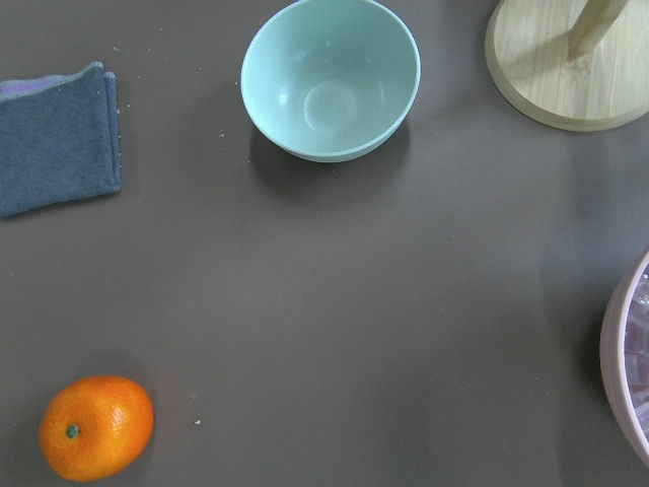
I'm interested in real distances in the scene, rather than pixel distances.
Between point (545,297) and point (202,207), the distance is 28.3 cm.
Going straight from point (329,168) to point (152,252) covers 16.6 cm.
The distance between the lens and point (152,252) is 39.9 cm.
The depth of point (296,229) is 38.7 cm.
